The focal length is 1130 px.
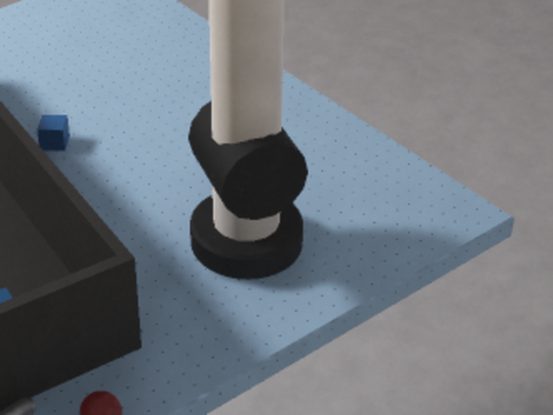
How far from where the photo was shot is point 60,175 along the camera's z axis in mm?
1156

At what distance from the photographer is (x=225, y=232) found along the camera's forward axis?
121.6 cm

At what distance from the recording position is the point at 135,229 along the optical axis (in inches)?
50.32

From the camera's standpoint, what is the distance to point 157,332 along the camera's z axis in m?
1.155

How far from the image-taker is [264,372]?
1140 millimetres

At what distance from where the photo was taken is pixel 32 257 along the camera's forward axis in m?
1.232

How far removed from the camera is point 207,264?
4.006ft

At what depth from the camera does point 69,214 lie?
1.147 meters

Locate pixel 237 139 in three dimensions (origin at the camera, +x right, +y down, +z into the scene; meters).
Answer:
(-0.039, -0.068, 1.131)

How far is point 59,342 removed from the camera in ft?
3.490
